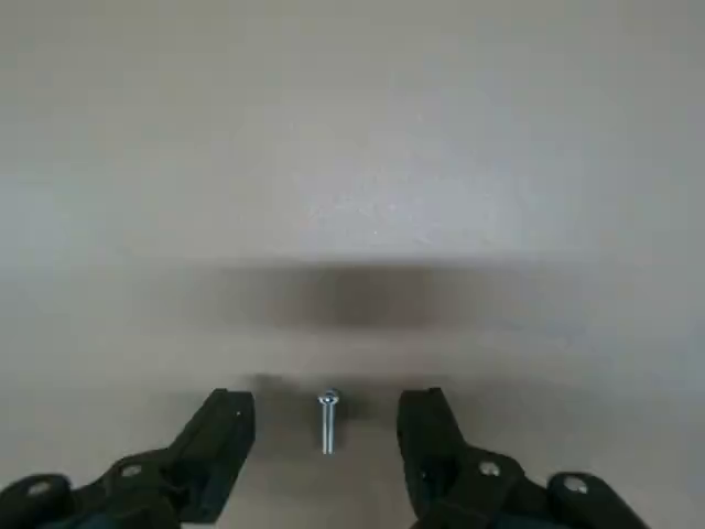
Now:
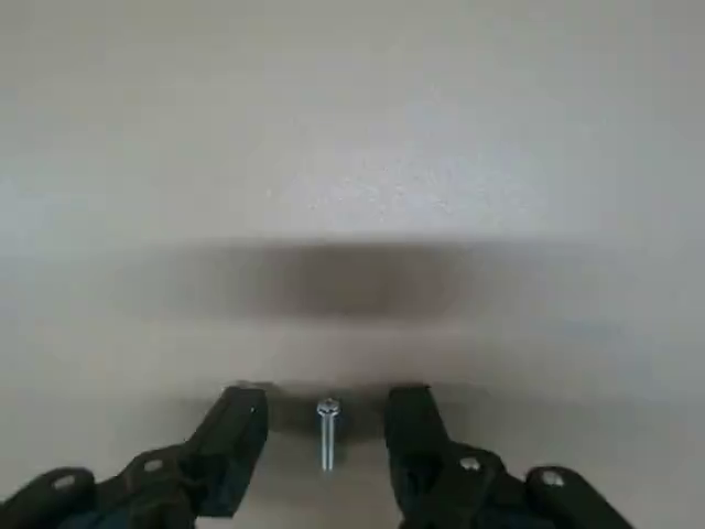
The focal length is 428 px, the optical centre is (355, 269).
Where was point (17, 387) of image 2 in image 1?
[57, 377]
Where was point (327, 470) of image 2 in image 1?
[328, 453]
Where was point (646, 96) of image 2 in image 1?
[600, 132]
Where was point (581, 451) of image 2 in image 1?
[550, 438]
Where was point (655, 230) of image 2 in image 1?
[611, 245]
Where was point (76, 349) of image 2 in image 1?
[109, 345]
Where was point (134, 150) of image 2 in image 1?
[166, 173]
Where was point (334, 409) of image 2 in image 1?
[334, 398]
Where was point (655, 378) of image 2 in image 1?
[614, 374]
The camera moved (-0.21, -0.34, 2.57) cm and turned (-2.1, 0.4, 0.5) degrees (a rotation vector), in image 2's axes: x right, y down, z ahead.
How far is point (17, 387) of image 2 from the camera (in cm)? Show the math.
Match in image 1: (57, 377)
Lens distortion: small
Corrected for the turn = (57, 377) rotated by (2.1, -0.4, -0.5) degrees = (56, 364)
Disparity in x = 56 - 17 = 39 px
Pixels from centre = 56 - 355 = -299 px
Depth = (focal length * move right - pixels from centre * move ahead) / disparity = (428 * (-0.21) - (-299) * 2.57) / 39 = (-89.88 - (-768.43)) / 39 = 678.55 / 39 = 17.4 cm
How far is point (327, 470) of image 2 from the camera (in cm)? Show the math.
Match in image 1: (328, 453)
Lens distortion: small
Corrected for the turn = (328, 453) rotated by (2.1, -0.4, -0.5) degrees = (327, 435)
Disparity in y = 435 - 470 = -35 px
Pixels from centre = 435 - 269 = 166 px
Depth = (focal length * move down - pixels from centre * move ahead) / disparity = (428 * (-0.34) - 166 * 2.57) / (-35) = (-145.52 - 426.62) / (-35) = -572.14 / (-35) = 16.3 cm
